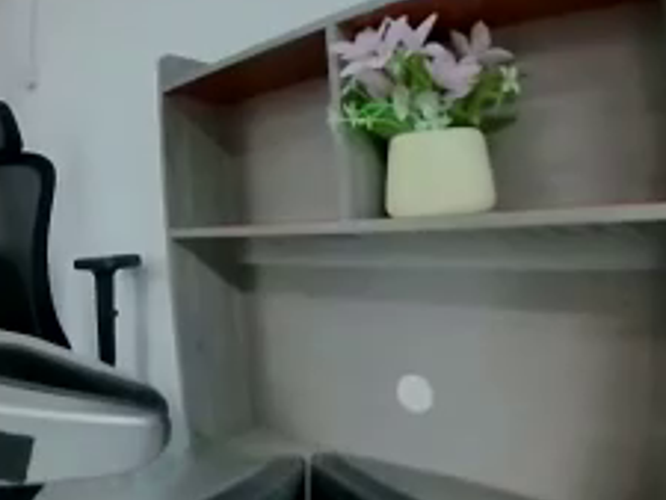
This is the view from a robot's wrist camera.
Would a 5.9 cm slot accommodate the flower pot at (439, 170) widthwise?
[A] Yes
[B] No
B
